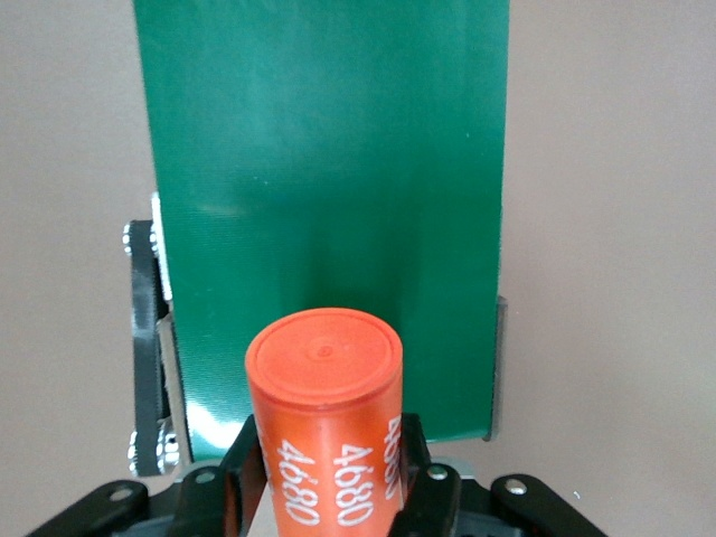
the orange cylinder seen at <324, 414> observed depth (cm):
11.2
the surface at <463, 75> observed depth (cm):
17.9
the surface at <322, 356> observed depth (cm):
12.6
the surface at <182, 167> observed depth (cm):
17.6
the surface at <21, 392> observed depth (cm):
25.6
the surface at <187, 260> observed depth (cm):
18.5
